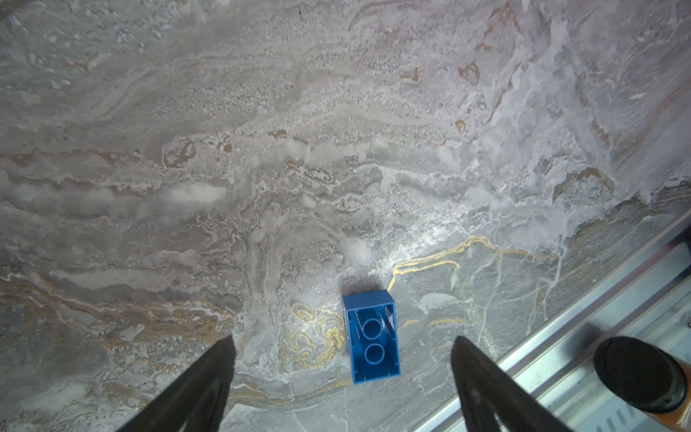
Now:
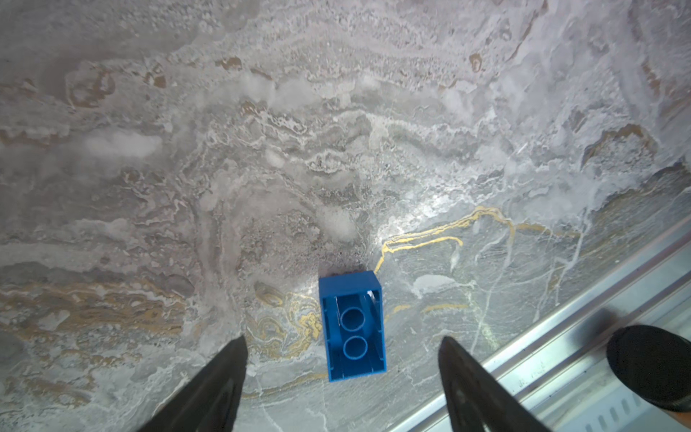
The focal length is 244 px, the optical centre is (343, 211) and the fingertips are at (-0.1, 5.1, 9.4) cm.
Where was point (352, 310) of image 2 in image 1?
[371, 321]
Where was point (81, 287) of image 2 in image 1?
[155, 305]
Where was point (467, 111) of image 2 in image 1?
[456, 162]
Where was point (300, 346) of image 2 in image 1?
[326, 356]
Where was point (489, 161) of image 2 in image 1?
[476, 199]
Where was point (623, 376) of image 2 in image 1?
[609, 383]
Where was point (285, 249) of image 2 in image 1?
[315, 272]
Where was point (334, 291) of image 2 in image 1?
[356, 306]
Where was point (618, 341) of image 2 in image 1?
[605, 351]
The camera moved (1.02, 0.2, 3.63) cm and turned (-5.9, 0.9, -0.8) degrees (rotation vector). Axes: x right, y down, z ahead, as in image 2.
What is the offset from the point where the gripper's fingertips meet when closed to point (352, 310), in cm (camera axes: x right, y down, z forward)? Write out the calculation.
In image 1: (371, 321)
Lens distortion: small
With the camera's turn undone = (371, 321) rotated by (5.9, -0.9, 0.8) degrees = (365, 292)
Shift in y = 292 - 310 = -18 px
Pixels from centre = 292 - 211 = 81 px
Depth = (focal length * move down - pixels from centre * move ahead) / shift = (244 * 0.2 - 81 * 3.63) / (-18) = (48.8 - 294.03) / (-18) = -245.23 / (-18) = 13.6 cm
Right of the camera: about 0.5 cm
Down from the camera: about 5.1 cm
Offset = (right, down, depth) - fingertips = (0.5, 5.1, 13.6) - (-0.1, 5.1, 9.4) = (0.6, 0.0, 4.2) cm
Between the fingers? no
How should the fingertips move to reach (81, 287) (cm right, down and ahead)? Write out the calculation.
In image 1: (155, 305)
Lens distortion: small
With the camera's turn undone = (155, 305) rotated by (5.9, -0.9, 0.8) degrees = (154, 276)
Shift in x = 154 - 81 = 73 px
Pixels from centre = 154 - 343 = -189 px
Depth = (focal length * move right - pixels from centre * move ahead) / shift = (244 * 1.02 - (-189) * 3.63) / 73 = (248.88 - (-686.07)) / 73 = 934.95 / 73 = 12.8 cm
Right of the camera: about -13.8 cm
Down from the camera: about 3.7 cm
Offset = (right, down, depth) - fingertips = (-13.8, 3.7, 12.8) - (-0.1, 5.1, 9.4) = (-13.7, -1.4, 3.4) cm
Between the fingers? no
